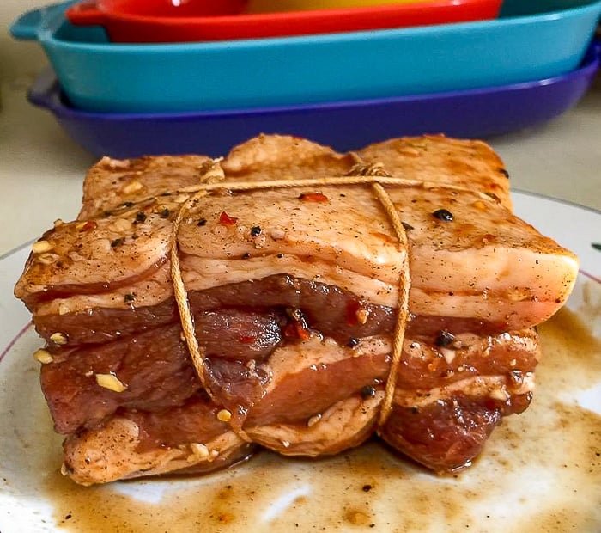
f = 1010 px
- Hey, which is nearer the camera, the purple baking dish at [320, 119] or the pork belly roast?
- the pork belly roast
- Range to the point at [302, 345]? In cm, please.
- roughly 37.2 centimeters
- Checking: how far is the pork belly roast at [290, 308] from the point at [63, 426]? In cm, please.
- roughly 9.4 centimeters
- The point at [302, 345] and the purple baking dish at [320, 119]: distance? In cm, please.
- roughly 22.8 centimeters
